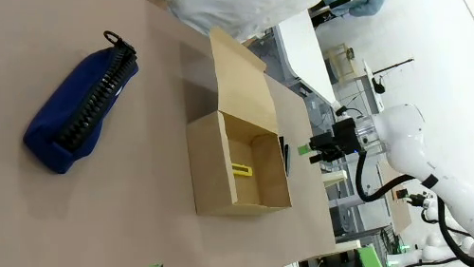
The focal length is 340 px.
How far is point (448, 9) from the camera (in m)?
3.861
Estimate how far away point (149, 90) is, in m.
0.610
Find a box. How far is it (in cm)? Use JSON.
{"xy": [239, 134], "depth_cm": 79.2}
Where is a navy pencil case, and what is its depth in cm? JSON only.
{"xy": [62, 134], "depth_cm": 35.0}
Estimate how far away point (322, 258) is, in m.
2.912
